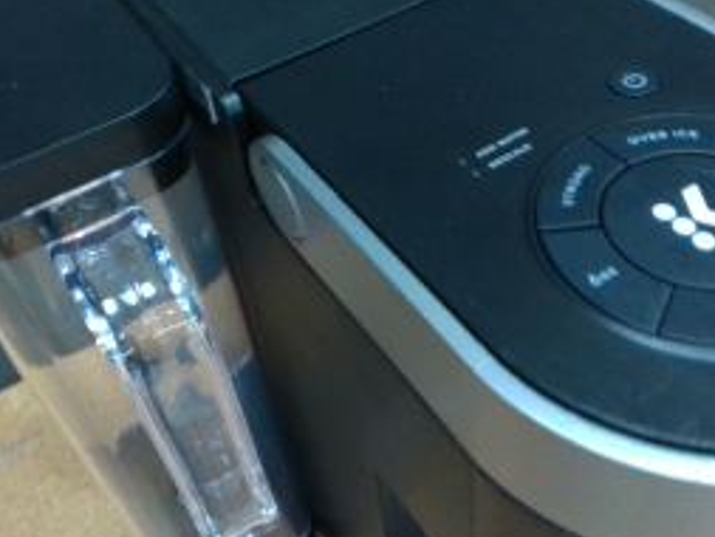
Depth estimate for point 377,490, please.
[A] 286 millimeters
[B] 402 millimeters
A
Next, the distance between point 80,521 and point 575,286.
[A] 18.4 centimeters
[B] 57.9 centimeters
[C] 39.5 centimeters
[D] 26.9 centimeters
C
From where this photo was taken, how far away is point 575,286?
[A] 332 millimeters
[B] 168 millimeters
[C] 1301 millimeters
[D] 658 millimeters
B
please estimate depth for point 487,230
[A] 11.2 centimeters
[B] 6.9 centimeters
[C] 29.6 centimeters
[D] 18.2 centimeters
D
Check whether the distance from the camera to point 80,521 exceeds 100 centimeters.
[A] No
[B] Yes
A
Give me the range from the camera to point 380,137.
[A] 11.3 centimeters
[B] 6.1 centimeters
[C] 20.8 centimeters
C
